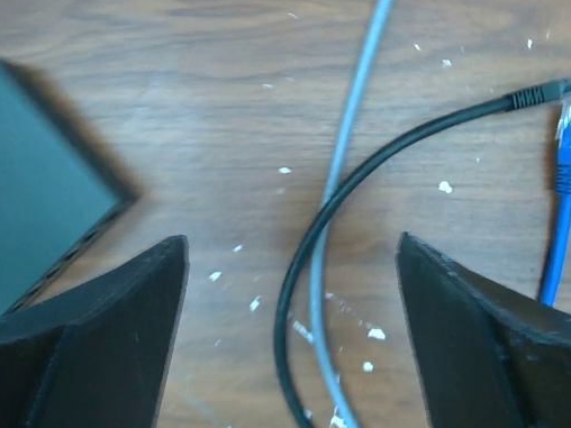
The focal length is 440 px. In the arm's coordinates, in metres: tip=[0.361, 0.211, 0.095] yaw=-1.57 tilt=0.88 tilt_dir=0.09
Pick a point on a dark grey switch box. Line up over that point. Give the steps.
Dark grey switch box: pixel (21, 193)
Going straight down, the gripper lands at: (308, 227)
Error right in the picture ≈ -0.140 m
Error up in the picture ≈ 0.017 m
Picture right, in the arm's axes = (cos(yaw), sin(yaw)) = (cos(-1.57), sin(-1.57)) = (0.001, -1.000)
Picture up, in the arm's axes = (-sin(yaw), cos(yaw)) = (1.000, 0.001)
Move = error right × picture right + error up × picture up = -0.140 × (0.001, -1.000) + 0.017 × (1.000, 0.001) = (0.017, 0.140) m
New position = tip + move = (0.361, 0.211) + (0.017, 0.140) = (0.378, 0.351) m
Distance to move = √(0.017² + 0.140²) = 0.141 m
Lined up before moving (within 0.02 m)? 0.141 ≥ 0.02, so no
